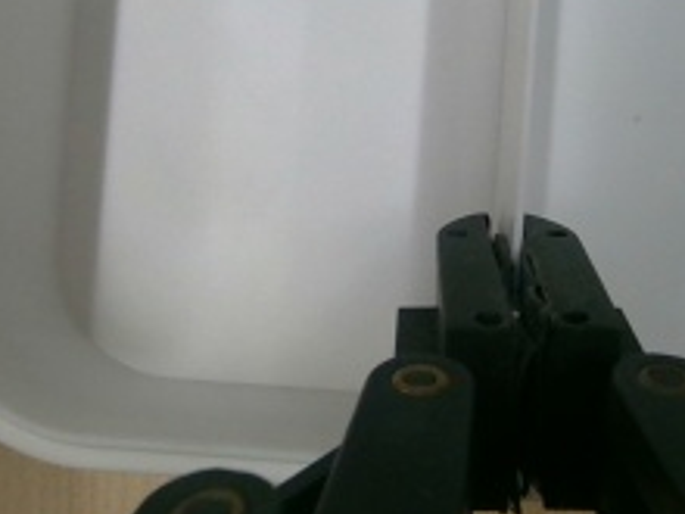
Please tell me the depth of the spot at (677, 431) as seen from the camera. 6 cm
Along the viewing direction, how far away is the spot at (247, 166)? 16 cm
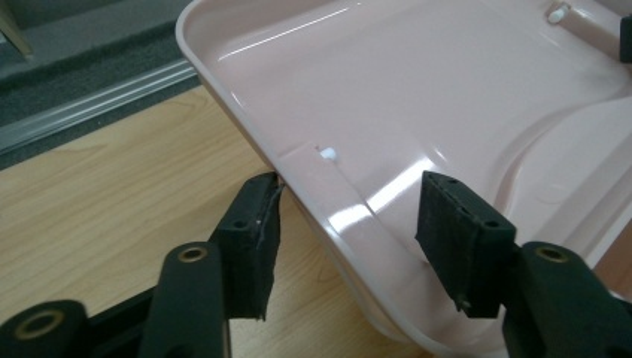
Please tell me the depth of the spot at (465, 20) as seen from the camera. 20 cm
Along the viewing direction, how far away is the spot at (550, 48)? 19 cm
